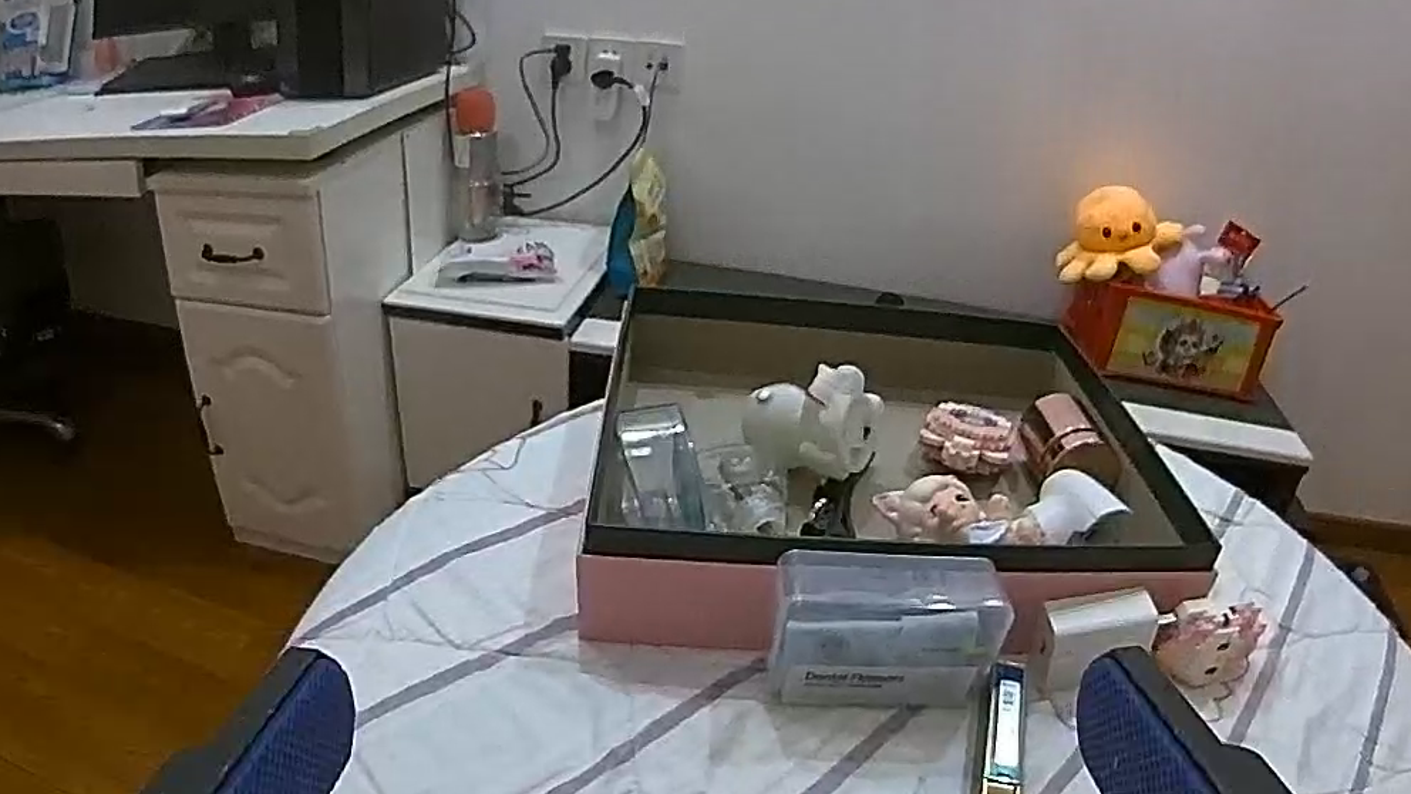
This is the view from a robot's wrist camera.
### 3.8 centimeters wide hole, the white plush toy at pixel (827,424) pass or not
No

### How long would a straight line from the white plush toy at pixel (827,424) to the white charger block at pixel (1087,623) be in cm?
15.6 centimeters

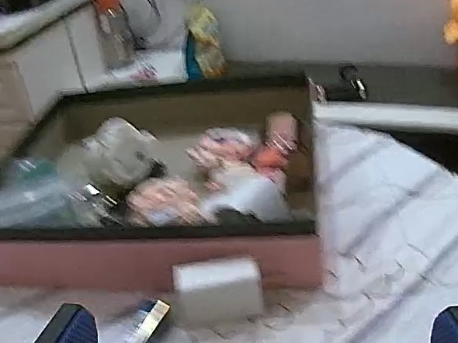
### 4 centimeters wide hole, the white charger block at pixel (220,289) pass or not
No

### How long would a straight line from the white charger block at pixel (220,289) to the pink box at pixel (18,257) be in cm?
16.0 centimeters

